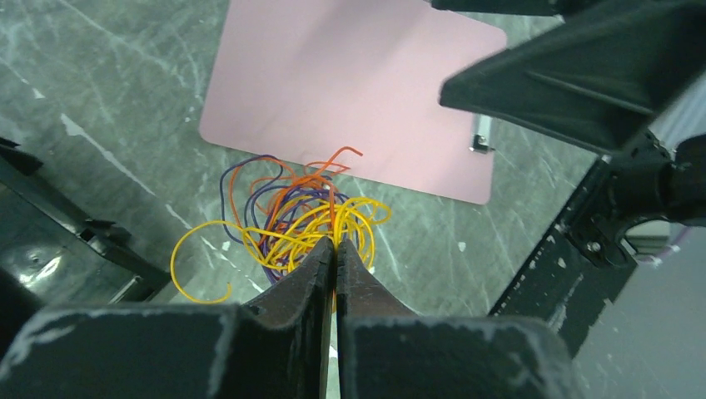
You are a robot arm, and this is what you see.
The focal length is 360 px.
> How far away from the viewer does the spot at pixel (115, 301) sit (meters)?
That's 0.263m.
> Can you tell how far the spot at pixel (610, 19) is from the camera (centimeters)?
It's roughly 12.1cm from the lens.
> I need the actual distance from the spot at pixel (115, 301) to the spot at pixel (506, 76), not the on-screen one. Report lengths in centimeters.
It comes to 29.3cm.
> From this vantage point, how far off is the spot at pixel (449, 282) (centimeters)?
Somewhere near 38.6cm.
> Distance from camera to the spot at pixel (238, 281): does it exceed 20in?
No
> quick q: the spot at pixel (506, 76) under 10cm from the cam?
No
